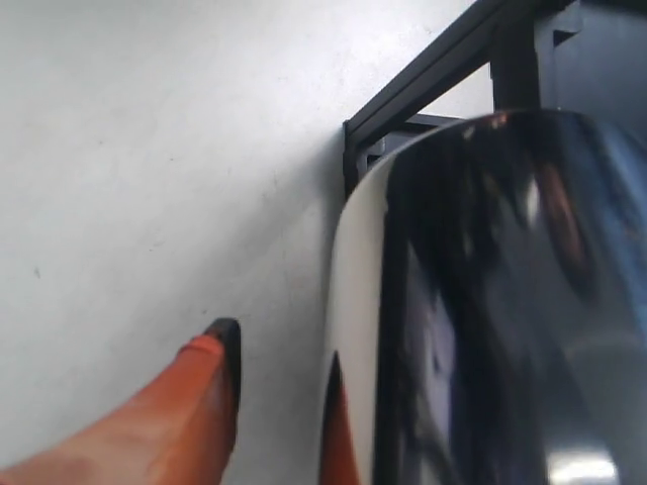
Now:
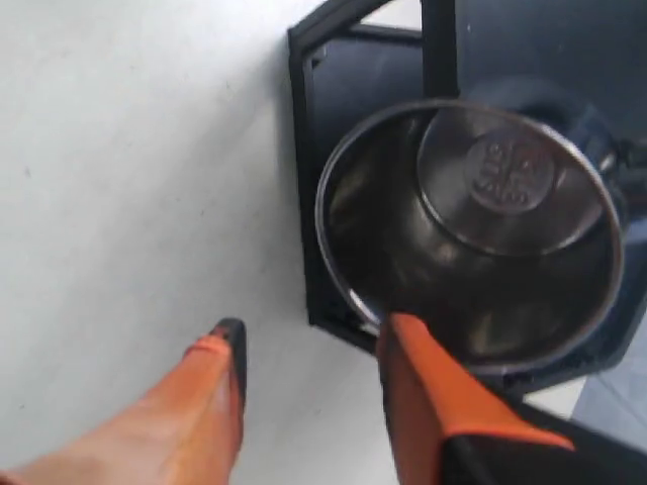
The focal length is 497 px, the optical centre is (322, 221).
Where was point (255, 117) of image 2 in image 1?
[302, 217]
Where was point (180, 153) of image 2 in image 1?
[213, 254]
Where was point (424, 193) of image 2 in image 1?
moved
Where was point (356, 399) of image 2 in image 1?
out of view
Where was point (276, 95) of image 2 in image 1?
[328, 193]
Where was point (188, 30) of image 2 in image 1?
[235, 122]
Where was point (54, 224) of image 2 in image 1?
[57, 334]
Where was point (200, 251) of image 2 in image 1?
hidden
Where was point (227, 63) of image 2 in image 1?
[276, 157]
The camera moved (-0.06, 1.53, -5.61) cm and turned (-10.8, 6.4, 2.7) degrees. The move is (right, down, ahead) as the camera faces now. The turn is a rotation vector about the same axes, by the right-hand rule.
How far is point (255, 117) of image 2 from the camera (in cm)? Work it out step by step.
Match in image 1: (302, 217)
Lens distortion: small
Corrected for the turn = (302, 217) rotated by (10.8, -6.4, -2.7) degrees = (242, 124)
Shift in x = 242 − 255 = -13 px
Pixels from centre = 242 − 322 = -80 px
Depth = (focal length × move right − pixels from centre × move ahead) / shift = (497 × (-0.06) − (-80) × (-5.61)) / (-13) = (-29.82 − 448.8) / (-13) = -478.62 / (-13) = 36.8 cm
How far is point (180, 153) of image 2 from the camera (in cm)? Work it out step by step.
Match in image 1: (213, 254)
Lens distortion: small
Corrected for the turn = (213, 254) rotated by (10.8, -6.4, -2.7) degrees = (152, 166)
Shift in x = 152 − 180 = -28 px
Pixels from centre = 152 − 322 = -170 px
Depth = (focal length × move right − pixels from centre × move ahead) / shift = (497 × (-0.06) − (-170) × (-5.61)) / (-28) = (-29.82 − 953.7) / (-28) = -983.52 / (-28) = 35.1 cm
